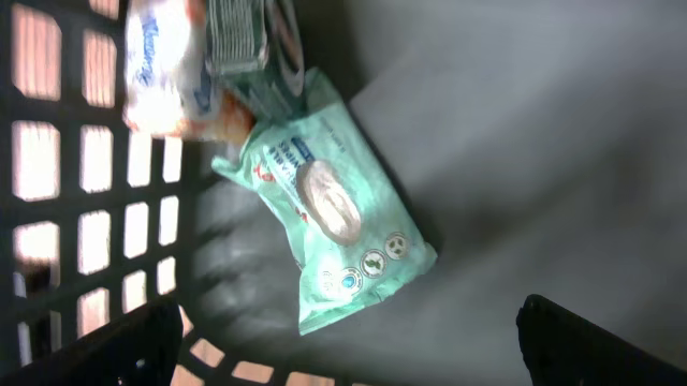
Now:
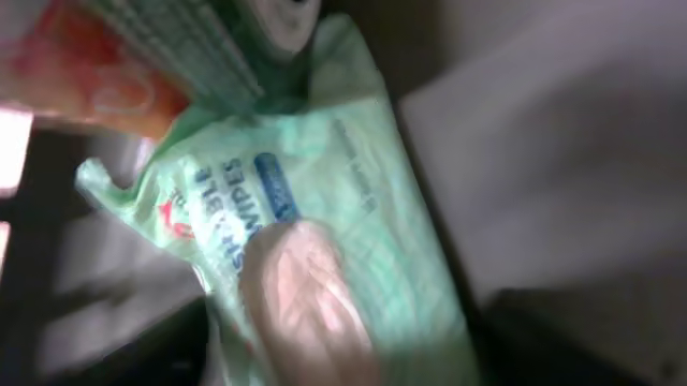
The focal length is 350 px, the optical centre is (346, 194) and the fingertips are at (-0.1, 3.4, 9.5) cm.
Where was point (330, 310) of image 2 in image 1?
[334, 196]
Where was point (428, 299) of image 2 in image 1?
[376, 185]
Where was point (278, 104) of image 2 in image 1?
[296, 115]
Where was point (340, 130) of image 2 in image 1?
[324, 120]
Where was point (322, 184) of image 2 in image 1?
[321, 144]
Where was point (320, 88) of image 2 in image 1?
[311, 104]
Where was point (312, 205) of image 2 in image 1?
[319, 153]
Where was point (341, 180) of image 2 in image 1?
[328, 141]
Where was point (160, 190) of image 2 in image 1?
[252, 161]
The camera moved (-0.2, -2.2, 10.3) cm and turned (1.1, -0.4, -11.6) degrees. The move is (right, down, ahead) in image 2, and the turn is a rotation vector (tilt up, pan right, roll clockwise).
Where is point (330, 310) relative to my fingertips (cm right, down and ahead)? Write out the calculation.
In image 1: (334, 196)
Lens distortion: small
Corrected for the turn = (334, 196) rotated by (-1.1, 0.4, 11.6) degrees = (336, 200)
Shift in y = 200 - 310 = -110 px
Pixels from centre = 200 - 194 = 6 px
Depth = (focal length * move down - pixels from centre * move ahead) / shift = (350 * (-2.2) - 6 * 10.3) / (-110) = (-770 - 61.8) / (-110) = -831.8 / (-110) = 7.6 cm
Right of the camera = (x - centre x) * depth / focal length = (330 - 346) * 7.6 / 350 = -0.3 cm
Down from the camera = (y - centre y) * depth / focal length = (310 - 194) * 7.6 / 350 = 2.5 cm
From the fingertips = (right, down, depth) - fingertips = (-0.3, 2.5, 7.6) - (-0.1, 3.4, 9.5) = (-0.2, -0.9, -1.9) cm
Is that point where the fingertips would close? maybe
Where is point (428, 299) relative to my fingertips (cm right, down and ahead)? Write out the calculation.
In image 1: (376, 185)
Lens distortion: small
Corrected for the turn = (376, 185) rotated by (-1.1, 0.4, 11.6) degrees = (379, 198)
Shift in y = 198 - 299 = -101 px
Pixels from centre = 198 - 194 = 4 px
Depth = (focal length * move down - pixels from centre * move ahead) / shift = (350 * (-2.2) - 4 * 10.3) / (-101) = (-770 - 41.2) / (-101) = -811.2 / (-101) = 8.0 cm
Right of the camera = (x - centre x) * depth / focal length = (428 - 346) * 8.0 / 350 = 1.9 cm
Down from the camera = (y - centre y) * depth / focal length = (299 - 194) * 8.0 / 350 = 2.4 cm
From the fingertips = (right, down, depth) - fingertips = (1.9, 2.4, 8.0) - (-0.1, 3.4, 9.5) = (2.0, -1.0, -1.5) cm
Is that point where the fingertips would close? maybe
